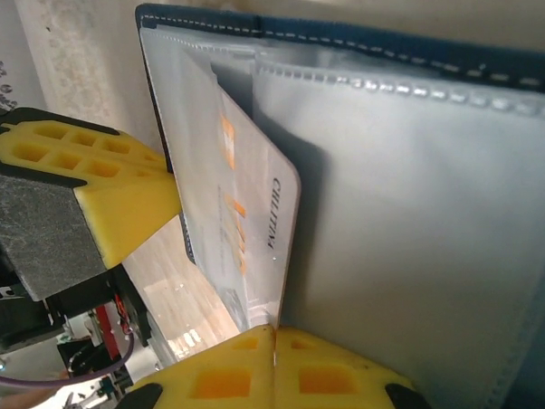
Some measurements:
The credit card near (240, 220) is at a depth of 8.8 cm.
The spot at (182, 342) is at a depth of 26.0 cm.
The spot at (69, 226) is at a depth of 11.9 cm.
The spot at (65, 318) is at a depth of 38.2 cm.
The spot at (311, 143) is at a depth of 6.2 cm.
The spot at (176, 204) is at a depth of 14.1 cm.
